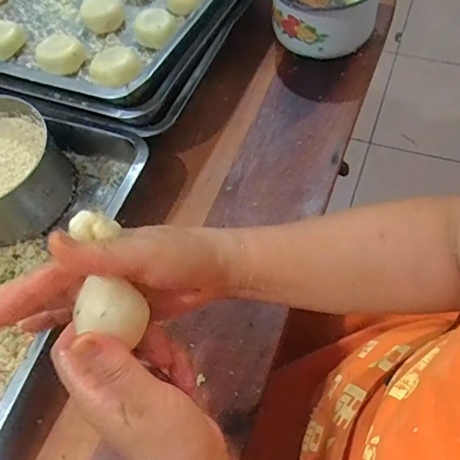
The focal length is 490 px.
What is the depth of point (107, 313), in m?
0.280
